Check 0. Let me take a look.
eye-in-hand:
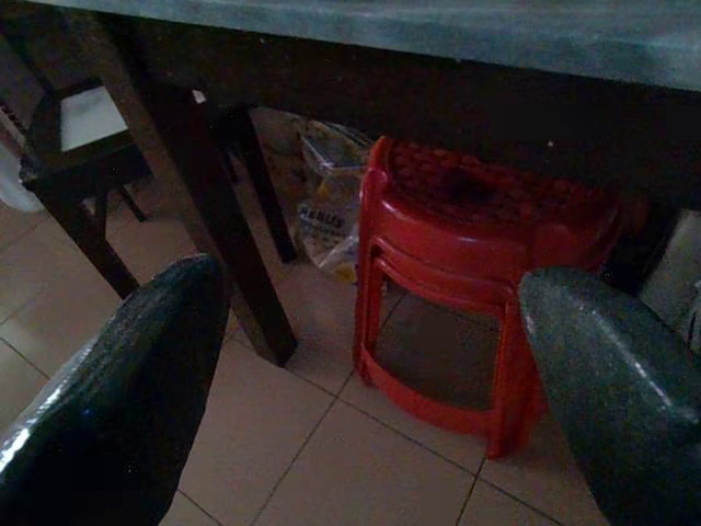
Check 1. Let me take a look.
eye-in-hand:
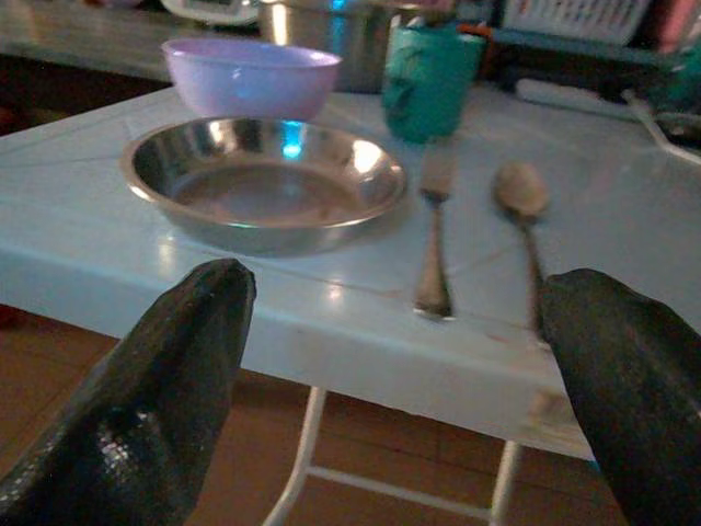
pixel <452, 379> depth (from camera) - 0.179 m
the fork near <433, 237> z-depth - 0.253 m
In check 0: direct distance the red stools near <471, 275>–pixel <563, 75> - 0.299 m
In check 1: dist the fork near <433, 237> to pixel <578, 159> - 0.267 m
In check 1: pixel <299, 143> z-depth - 0.306 m
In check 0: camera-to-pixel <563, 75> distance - 0.192 m
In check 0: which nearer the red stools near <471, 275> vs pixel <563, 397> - pixel <563, 397>
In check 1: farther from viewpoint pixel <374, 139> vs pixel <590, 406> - pixel <374, 139>
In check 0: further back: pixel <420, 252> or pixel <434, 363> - pixel <434, 363>
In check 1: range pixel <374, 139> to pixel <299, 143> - 0.108 m
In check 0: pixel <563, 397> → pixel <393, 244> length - 0.430 m
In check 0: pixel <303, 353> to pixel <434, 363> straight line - 0.263 m
